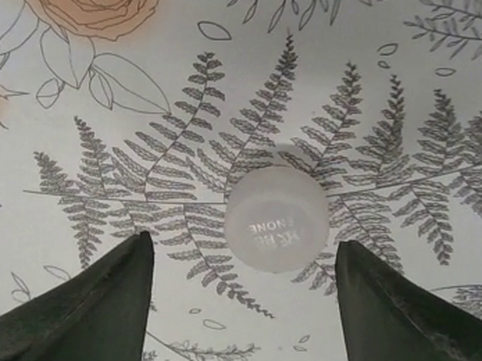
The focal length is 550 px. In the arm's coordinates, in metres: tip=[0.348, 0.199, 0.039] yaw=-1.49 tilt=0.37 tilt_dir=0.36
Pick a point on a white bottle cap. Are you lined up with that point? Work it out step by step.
White bottle cap: at (277, 208)
Spot straight below the gripper: (251, 211)
Gap right in the image: about 0.008 m
Gap up in the image: about 0.001 m
Image right, in the arm's axes = (cos(yaw), sin(yaw)) = (cos(-1.49), sin(-1.49)) = (0.081, -0.997)
Image up, in the arm's axes = (-sin(yaw), cos(yaw)) = (0.997, 0.081)
Move = gap right * image right + gap up * image up = 0.008 * (0.081, -0.997) + 0.001 * (0.997, 0.081) = (0.002, -0.008) m
Target = tip + move = (0.348, 0.199) + (0.002, -0.008) = (0.350, 0.191) m
Distance to move = sqrt(0.002^2 + (-0.008)^2) = 0.008 m
Lined up (within 0.02 m)? 0.008 < 0.02, so yes
